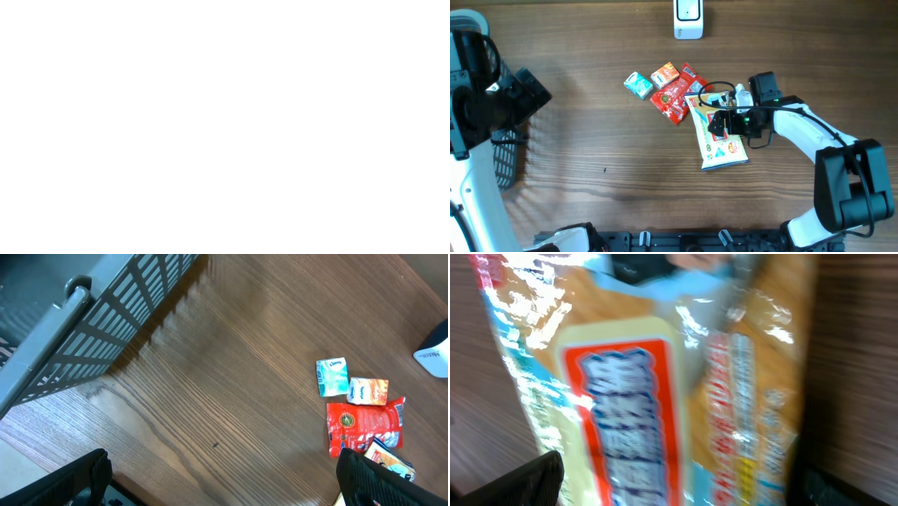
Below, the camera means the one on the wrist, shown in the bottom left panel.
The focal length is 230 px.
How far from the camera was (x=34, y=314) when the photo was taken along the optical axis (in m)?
0.392

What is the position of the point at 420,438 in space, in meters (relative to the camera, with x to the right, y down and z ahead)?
(0.431, 0.127, 0.495)

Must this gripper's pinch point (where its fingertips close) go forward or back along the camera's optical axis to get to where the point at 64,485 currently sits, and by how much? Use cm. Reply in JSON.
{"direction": "back", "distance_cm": 2.6}

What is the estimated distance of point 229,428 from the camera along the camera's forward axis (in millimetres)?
444

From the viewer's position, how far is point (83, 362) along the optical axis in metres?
0.259

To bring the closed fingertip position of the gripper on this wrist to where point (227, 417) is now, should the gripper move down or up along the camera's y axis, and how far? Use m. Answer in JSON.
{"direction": "down", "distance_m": 0.037}

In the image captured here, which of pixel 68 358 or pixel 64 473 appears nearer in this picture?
pixel 64 473

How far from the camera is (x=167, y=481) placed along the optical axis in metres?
0.431

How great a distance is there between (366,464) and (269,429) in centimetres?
38.5

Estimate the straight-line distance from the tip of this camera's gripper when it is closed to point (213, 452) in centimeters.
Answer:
36.1

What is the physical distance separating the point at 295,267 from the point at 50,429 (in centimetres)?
55.6

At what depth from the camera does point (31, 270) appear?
1.281 feet

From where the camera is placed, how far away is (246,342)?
0.446m

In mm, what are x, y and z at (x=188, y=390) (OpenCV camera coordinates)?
(-68, 19, 433)

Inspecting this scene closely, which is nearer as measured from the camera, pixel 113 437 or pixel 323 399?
pixel 113 437

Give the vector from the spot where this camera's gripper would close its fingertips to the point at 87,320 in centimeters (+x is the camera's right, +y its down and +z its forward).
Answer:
(-12.2, -8.7, 10.6)

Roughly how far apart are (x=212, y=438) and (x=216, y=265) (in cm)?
33.4

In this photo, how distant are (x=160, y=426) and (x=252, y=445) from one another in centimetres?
18.2

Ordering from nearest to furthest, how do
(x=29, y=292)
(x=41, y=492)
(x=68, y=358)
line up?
(x=41, y=492) < (x=68, y=358) < (x=29, y=292)

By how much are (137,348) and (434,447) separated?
666 millimetres

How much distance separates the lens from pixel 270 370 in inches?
17.81

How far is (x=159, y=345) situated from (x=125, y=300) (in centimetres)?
18.4

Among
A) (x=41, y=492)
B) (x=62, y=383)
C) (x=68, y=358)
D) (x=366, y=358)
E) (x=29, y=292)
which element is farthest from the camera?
(x=366, y=358)

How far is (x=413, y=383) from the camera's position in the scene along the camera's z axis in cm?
49.2

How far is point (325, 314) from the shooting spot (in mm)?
465

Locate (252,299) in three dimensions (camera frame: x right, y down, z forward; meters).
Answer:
(0.055, -0.161, 0.447)
